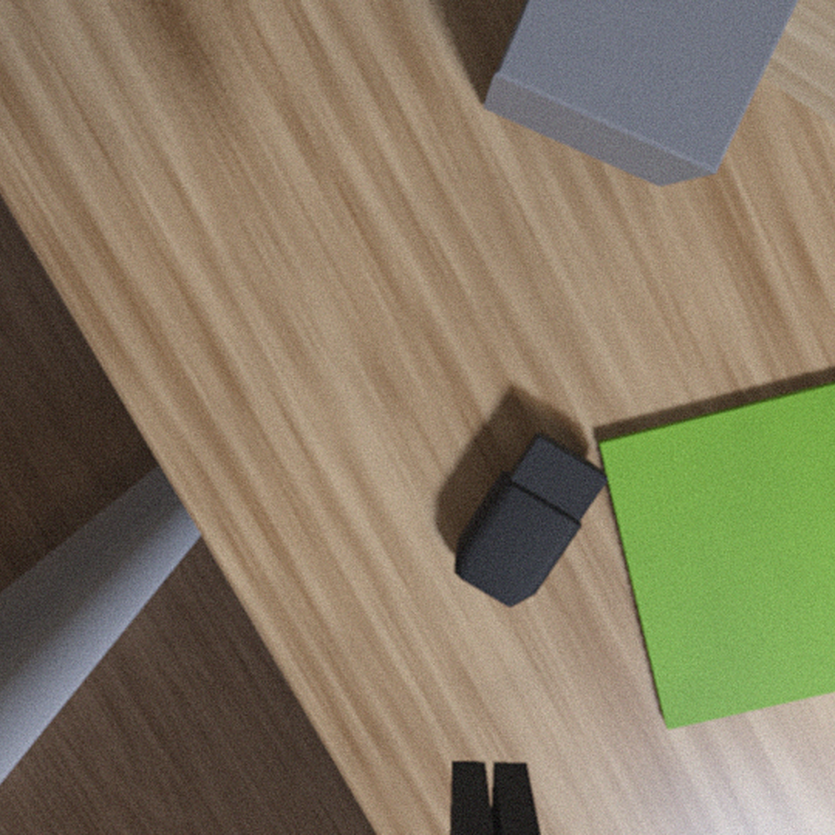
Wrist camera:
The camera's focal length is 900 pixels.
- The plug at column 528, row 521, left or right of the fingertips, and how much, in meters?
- right 0.015 meters
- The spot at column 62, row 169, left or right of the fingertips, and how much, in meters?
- left 0.093 meters
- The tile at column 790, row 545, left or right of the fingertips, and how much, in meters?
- right 0.081 meters
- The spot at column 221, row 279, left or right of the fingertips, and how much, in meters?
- left 0.057 meters
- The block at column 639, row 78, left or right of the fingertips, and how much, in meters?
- right 0.030 meters
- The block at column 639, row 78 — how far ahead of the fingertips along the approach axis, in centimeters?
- about 5.9 centimeters
